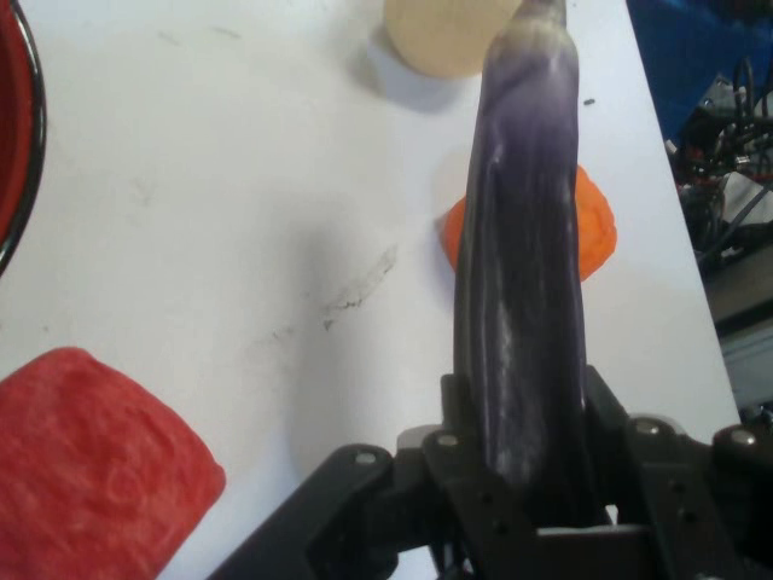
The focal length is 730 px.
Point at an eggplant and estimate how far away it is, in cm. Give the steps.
Location: (519, 332)
Opposite edges: (458, 268), (577, 261)
Span in the image = sqrt((577 - 458)^2 + (268 - 261)^2) = 119 px
Physical span: about 2.8 cm
Depth = focal length * physical span / span in the image = 730 * 2.8 / 119 = 17.2 cm
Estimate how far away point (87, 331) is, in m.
0.247
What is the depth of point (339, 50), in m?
0.337
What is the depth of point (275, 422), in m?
0.261
